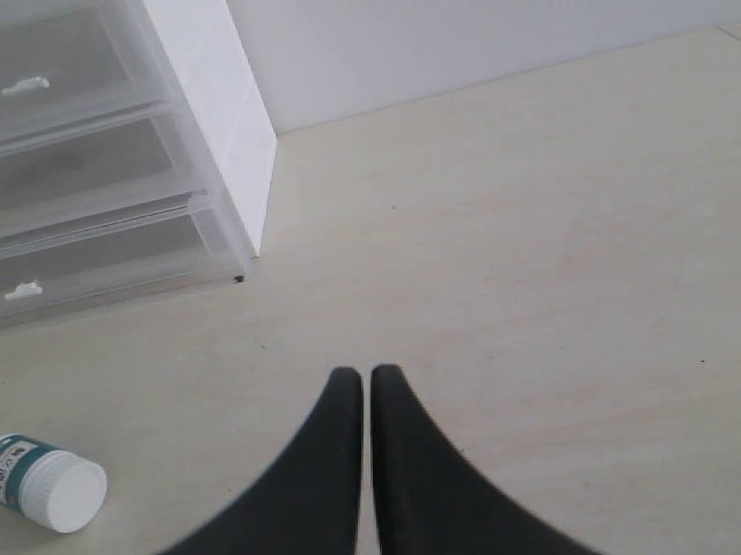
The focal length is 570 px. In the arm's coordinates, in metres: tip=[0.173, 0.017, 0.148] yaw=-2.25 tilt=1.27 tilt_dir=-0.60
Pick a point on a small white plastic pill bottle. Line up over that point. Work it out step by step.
Small white plastic pill bottle: at (52, 486)
Going straight down, the gripper lands: below the image
Error right in the image ≈ -0.197 m
Error up in the image ≈ 0.085 m
Image right, in the arm's axes = (cos(yaw), sin(yaw)) = (cos(-2.25), sin(-2.25)) = (-0.628, -0.778)
Image up, in the arm's axes = (-sin(yaw), cos(yaw)) = (0.778, -0.628)
Move = error right × image right + error up × image up = -0.197 × (-0.628, -0.778) + 0.085 × (0.778, -0.628) = (0.190, 0.100) m
New position = tip + move = (0.173, 0.017) + (0.190, 0.100) = (0.363, 0.117) m
Length of the move = √(0.190² + 0.100²) = 0.215 m
Lined up already (within 0.02 m)? 0.215 ≥ 0.02, so no
